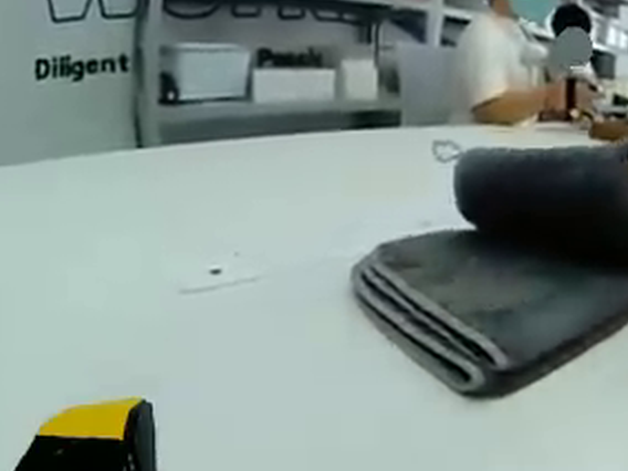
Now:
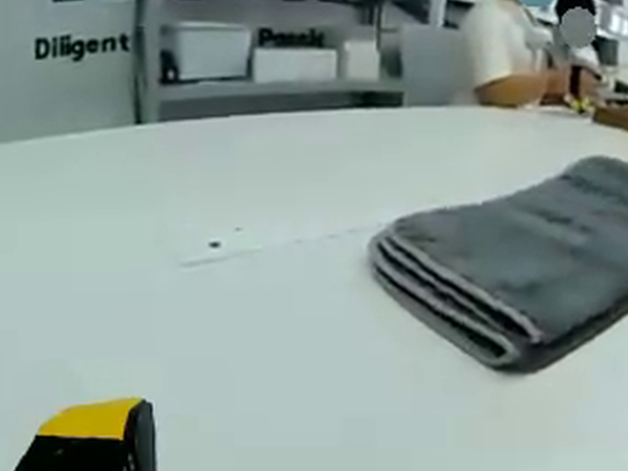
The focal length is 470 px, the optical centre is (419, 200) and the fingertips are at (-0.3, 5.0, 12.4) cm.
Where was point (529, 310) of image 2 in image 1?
[498, 338]
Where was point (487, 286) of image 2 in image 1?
[460, 313]
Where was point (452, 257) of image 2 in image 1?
[430, 284]
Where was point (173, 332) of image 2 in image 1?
[168, 358]
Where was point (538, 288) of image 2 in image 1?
[509, 315]
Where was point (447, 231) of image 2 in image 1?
[428, 256]
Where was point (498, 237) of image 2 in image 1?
[477, 263]
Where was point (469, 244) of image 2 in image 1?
[449, 270]
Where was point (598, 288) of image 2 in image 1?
[568, 315]
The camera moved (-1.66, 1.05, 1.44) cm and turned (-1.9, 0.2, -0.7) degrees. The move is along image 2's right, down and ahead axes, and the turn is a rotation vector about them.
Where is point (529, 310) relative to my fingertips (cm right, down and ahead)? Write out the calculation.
Match in image 1: (498, 338)
Lens distortion: small
Corrected for the turn = (498, 338) rotated by (1.9, -0.2, 0.7) degrees = (494, 322)
Shift in x = 494 − 529 = -35 px
Pixels from centre = 494 − 419 = 75 px
Depth = (focal length × move right − pixels from centre × move ahead) / shift = (470 × (-1.66) − 75 × 1.44) / (-35) = (-780.2 − 108) / (-35) = -888.2 / (-35) = 25.4 cm
Right of the camera ≈ 6.1 cm
Down from the camera ≈ 6.2 cm
From the fingertips = (right, down, depth) − fingertips = (6.1, 6.2, 25.4) − (-0.3, 5.0, 12.4) = (6.4, 1.2, 13.0) cm
Between the fingers? no
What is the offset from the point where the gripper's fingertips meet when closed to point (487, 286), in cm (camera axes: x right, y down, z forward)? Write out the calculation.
Match in image 1: (460, 313)
Lens distortion: small
Corrected for the turn = (460, 313) rotated by (1.9, -0.2, 0.7) degrees = (457, 297)
Shift in x = 457 − 487 = -30 px
Pixels from centre = 457 − 419 = 38 px
Depth = (focal length × move right − pixels from centre × move ahead) / shift = (470 × (-1.66) − 38 × 1.44) / (-30) = (-780.2 − 54.72) / (-30) = -834.92 / (-30) = 27.8 cm
Right of the camera = (x − centre x) × depth / focal length = (487 − 419) × 27.8 / 470 = 4.0 cm
Down from the camera = (y − centre y) × depth / focal length = (286 − 200) × 27.8 / 470 = 5.1 cm
From the fingertips = (right, down, depth) − fingertips = (4.0, 5.1, 27.8) − (-0.3, 5.0, 12.4) = (4.3, 0.1, 15.4) cm
Between the fingers? no
